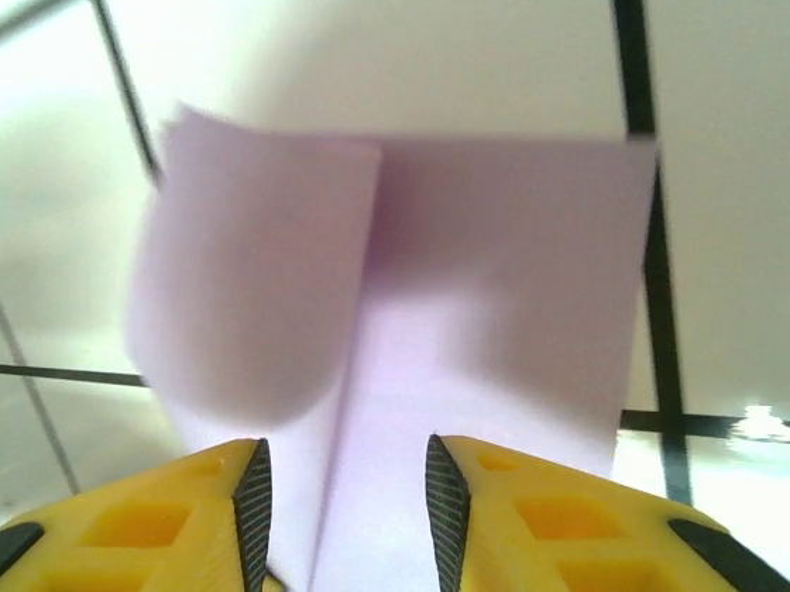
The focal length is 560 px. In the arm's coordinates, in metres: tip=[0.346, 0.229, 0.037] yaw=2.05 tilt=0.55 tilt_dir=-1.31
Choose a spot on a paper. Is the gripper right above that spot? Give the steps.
Paper: pixel (318, 316)
Spot straight below the gripper: (413, 389)
Offset right in the image: about -0.022 m
Offset up in the image: about 0.012 m
Image right, in the arm's axes = (cos(yaw), sin(yaw)) = (cos(2.05), sin(2.05)) = (-0.461, 0.887)
Image up, in the arm's axes = (-sin(yaw), cos(yaw)) = (-0.887, -0.461)
Move = offset right * image right + offset up * image up = -0.022 * (-0.461, 0.887) + 0.012 * (-0.887, -0.461) = (-0.001, -0.025) m
New position = tip + move = (0.346, 0.229) + (-0.001, -0.025) = (0.345, 0.204) m
Distance to move = sqrt((-0.001)^2 + (-0.025)^2) = 0.025 m
Lined up (within 0.02 m)? 0.025 >= 0.02, so no
